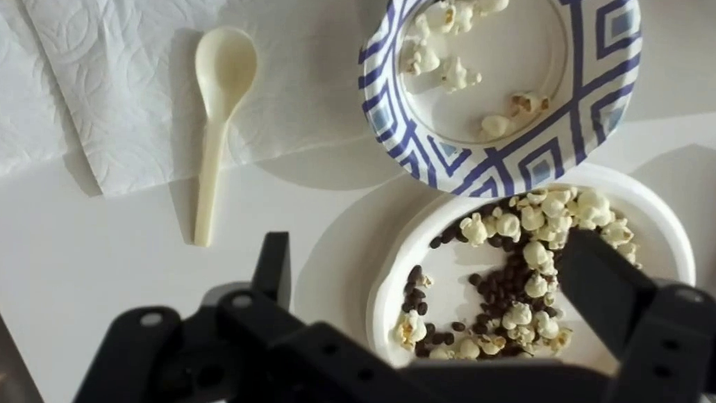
depth check: the surface at (149, 103) vs the surface at (275, 274), which is farther

The surface at (149, 103) is farther.

How far is it from the surface at (541, 37) over to the surface at (296, 137)?

roughly 15.6 centimeters

I want the one farther from the camera, the surface at (143, 318) or the surface at (353, 258).

I'd go with the surface at (353, 258).

What's the z-distance of the surface at (324, 178) from the camera?

32.8 centimeters.

Can you tell how far the surface at (296, 137) is from the camera?

The camera is 31.5 centimeters from the surface at (296, 137).

Judging from the image, how far is the surface at (353, 258) from the surface at (324, 178)?

About 6.3 centimeters.

